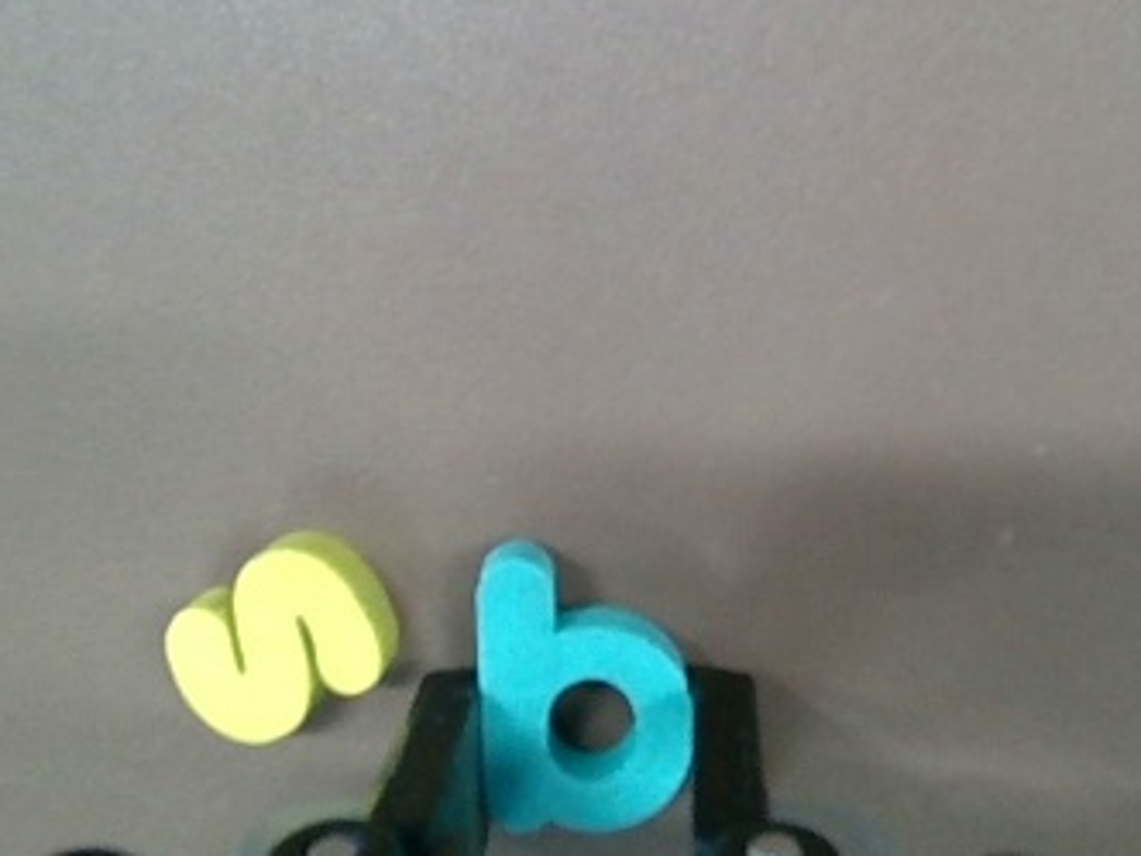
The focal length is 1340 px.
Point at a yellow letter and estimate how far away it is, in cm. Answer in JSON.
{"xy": [311, 610], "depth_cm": 15.3}
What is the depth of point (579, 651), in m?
0.147
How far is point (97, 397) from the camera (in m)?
0.162
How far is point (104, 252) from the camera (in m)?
0.161
